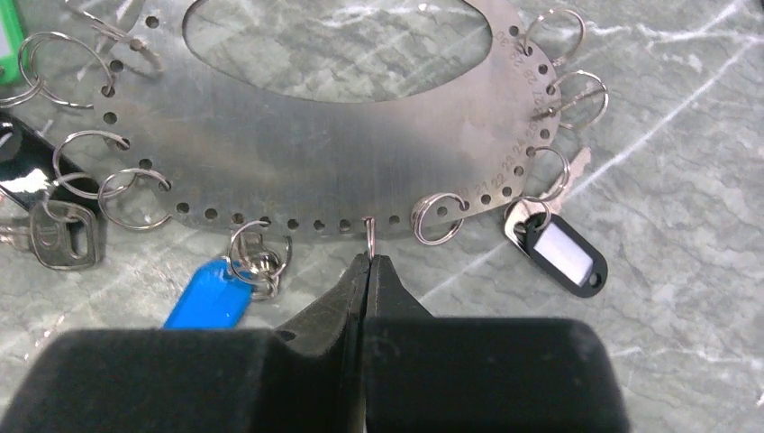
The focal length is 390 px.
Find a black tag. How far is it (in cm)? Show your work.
Position in the image: (558, 248)
Opposite edges: (548, 272), (581, 236)
Apparent span = √((581 - 548)² + (272 - 236)²) = 49 px
True span ≈ 2.2 cm
Depth = focal length · true span / apparent span = 390 · 2.2 / 49 = 17.5 cm
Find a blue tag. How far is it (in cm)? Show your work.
Position in the image: (215, 297)
Opposite edges: (185, 288), (238, 321)
Apparent span = √((238 - 185)² + (321 - 288)²) = 62 px
True span ≈ 2.2 cm
Depth = focal length · true span / apparent span = 390 · 2.2 / 62 = 13.8 cm
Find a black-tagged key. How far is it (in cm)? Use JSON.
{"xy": [27, 175], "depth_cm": 13.1}
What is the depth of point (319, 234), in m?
0.151
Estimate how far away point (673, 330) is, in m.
0.187
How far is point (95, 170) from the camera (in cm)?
13.6
